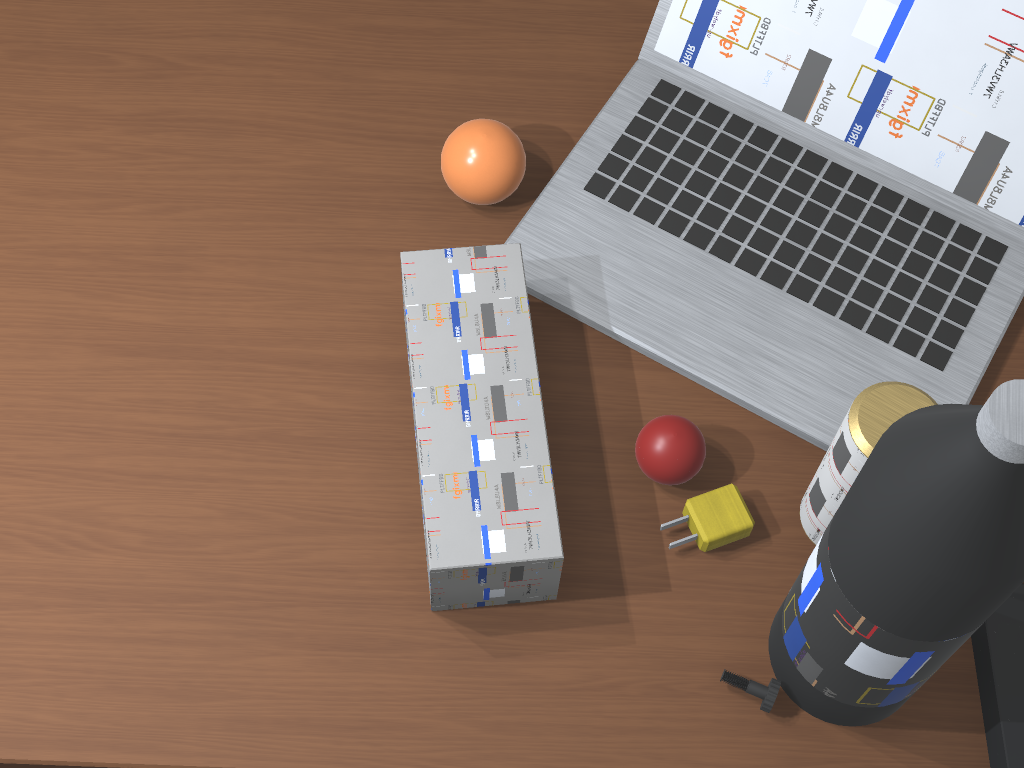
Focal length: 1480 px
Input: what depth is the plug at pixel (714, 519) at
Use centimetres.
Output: 87.7 cm
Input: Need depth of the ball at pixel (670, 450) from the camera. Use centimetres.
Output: 87.4 cm
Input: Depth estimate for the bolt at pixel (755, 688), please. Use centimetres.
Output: 83.6 cm
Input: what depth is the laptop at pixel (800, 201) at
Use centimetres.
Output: 99.4 cm
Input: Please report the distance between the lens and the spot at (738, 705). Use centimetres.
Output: 84.5 cm
